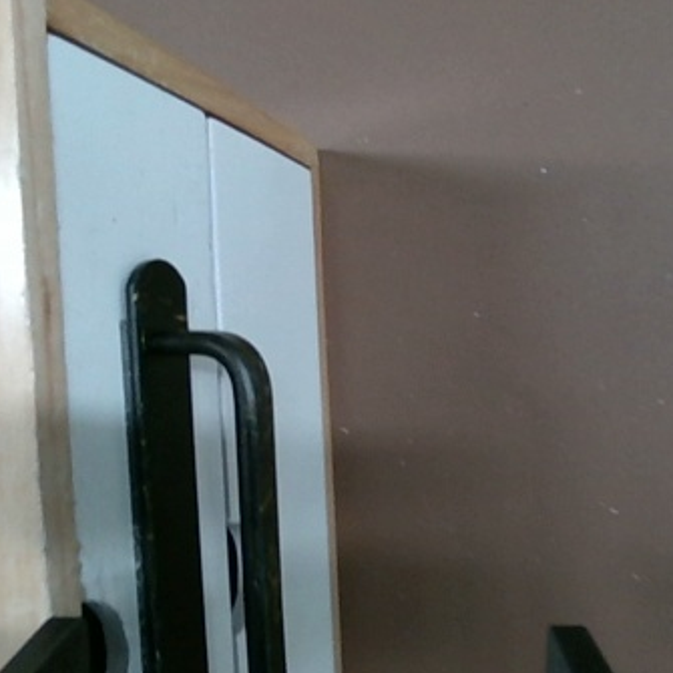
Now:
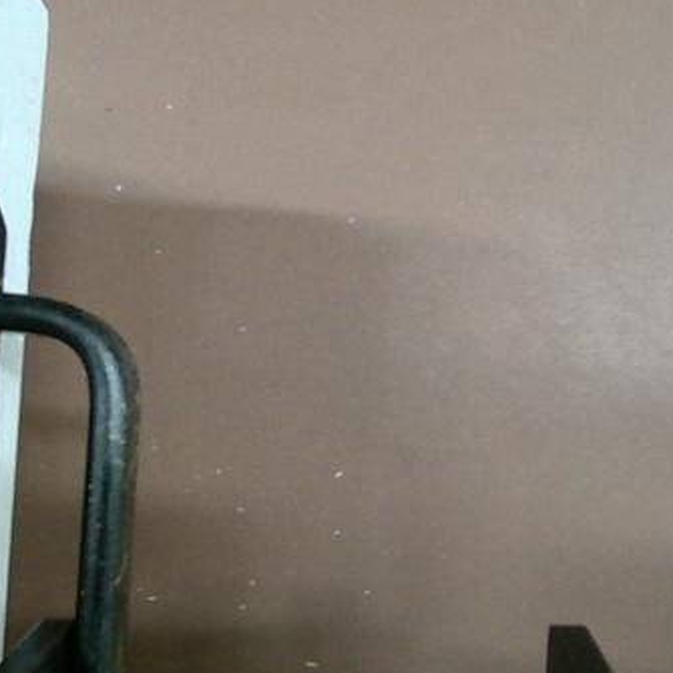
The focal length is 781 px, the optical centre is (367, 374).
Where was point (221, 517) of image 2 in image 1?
[669, 439]
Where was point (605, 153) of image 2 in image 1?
out of view
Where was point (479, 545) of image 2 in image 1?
out of view
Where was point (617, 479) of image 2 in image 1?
out of view
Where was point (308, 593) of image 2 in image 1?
out of view
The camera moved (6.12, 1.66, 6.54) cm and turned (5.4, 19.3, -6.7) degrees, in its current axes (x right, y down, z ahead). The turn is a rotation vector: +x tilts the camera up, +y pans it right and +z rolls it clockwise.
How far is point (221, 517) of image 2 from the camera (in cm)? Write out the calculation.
Match in image 1: (669, 439)
Lens distortion: small
Without the rotation = (669, 439) rotated by (-5.4, -19.3, 6.7) degrees = (381, 526)
Disparity in x = 381 - 221 = 160 px
Pixels from centre = 381 - 367 = 14 px
Depth = (focal length × move right - pixels from centre × move ahead) / disparity = (781 × 6.12 - 14 × 6.54) / 160 = (4779.72 - 91.56) / 160 = 4688.16 / 160 = 29.3 cm
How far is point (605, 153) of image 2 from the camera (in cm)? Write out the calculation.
Match in image 1: out of view, so can't triangulate
Estimated depth ≈ 30.2 cm
